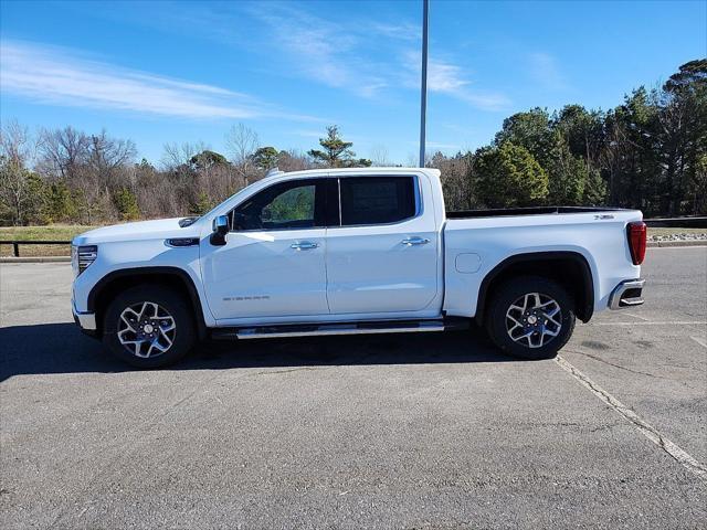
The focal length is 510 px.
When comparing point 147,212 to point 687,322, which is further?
point 147,212

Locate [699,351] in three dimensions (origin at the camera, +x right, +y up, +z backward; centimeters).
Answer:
(369, -92, -540)

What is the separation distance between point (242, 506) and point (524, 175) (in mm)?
24502

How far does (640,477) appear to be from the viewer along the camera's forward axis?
302 cm

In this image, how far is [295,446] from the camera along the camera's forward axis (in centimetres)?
348

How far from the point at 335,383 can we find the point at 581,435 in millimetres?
2070

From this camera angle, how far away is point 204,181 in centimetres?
3400

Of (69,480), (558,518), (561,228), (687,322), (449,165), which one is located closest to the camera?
(558,518)

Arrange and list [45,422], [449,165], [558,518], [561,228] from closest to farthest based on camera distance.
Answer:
1. [558,518]
2. [45,422]
3. [561,228]
4. [449,165]

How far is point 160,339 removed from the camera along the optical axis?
5.11 meters

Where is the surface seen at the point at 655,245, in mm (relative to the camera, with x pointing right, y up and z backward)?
(9171, 587, -15398)

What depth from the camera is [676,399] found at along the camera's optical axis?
416 cm

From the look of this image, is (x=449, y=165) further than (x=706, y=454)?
Yes

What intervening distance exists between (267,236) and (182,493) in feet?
8.41

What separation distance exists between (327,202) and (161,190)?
114ft

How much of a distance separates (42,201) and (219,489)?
34164mm

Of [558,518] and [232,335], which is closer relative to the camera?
[558,518]

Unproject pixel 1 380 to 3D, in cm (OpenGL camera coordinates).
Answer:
(-342, -112, -493)

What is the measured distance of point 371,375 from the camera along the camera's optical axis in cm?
480

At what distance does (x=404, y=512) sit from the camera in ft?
8.97

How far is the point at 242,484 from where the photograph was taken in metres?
3.04

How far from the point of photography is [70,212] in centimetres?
3225

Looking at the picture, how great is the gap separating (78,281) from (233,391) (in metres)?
1.92
